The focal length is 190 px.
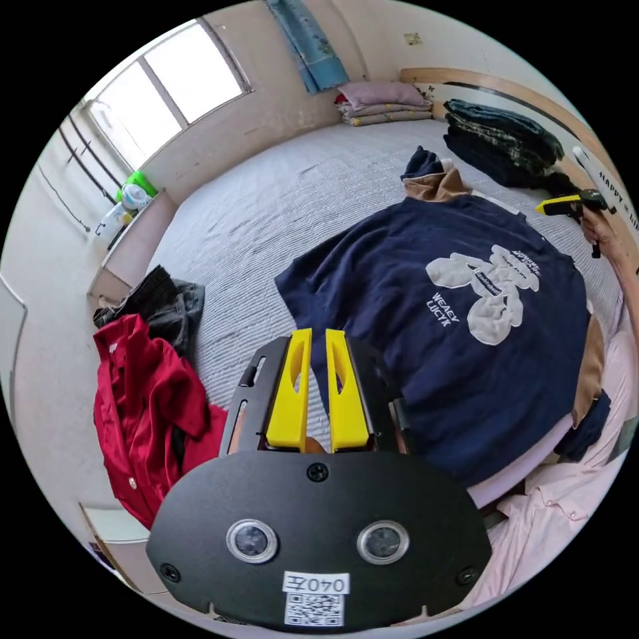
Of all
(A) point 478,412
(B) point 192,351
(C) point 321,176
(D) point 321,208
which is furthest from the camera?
(C) point 321,176

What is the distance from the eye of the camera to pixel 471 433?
0.160m

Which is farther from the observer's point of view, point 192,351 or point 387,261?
point 192,351

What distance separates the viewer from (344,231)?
359mm

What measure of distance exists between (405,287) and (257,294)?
286 millimetres

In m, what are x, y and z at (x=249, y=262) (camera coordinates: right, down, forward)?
(-0.186, -0.155, 0.433)

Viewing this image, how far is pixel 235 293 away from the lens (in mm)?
401

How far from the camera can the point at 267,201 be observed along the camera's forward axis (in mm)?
583

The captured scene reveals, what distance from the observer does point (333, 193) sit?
480 millimetres

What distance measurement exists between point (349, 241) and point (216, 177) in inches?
70.26

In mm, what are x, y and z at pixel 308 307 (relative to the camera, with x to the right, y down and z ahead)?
(-25, -26, 295)

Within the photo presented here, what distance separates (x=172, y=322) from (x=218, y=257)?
26.2 cm

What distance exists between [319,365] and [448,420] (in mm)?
181

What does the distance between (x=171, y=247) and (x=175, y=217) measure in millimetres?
597

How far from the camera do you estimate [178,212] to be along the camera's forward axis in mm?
1067

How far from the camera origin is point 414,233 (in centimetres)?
32.3

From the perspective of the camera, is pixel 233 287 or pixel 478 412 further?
pixel 233 287

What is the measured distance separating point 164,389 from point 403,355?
39.2 centimetres

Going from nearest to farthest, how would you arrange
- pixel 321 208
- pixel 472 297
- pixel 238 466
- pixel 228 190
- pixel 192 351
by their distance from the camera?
pixel 238 466 < pixel 472 297 < pixel 192 351 < pixel 321 208 < pixel 228 190

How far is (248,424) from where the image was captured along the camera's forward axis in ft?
0.210

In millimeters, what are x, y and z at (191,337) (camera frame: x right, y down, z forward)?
(-326, 31, 392)

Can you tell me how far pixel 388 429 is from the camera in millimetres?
63
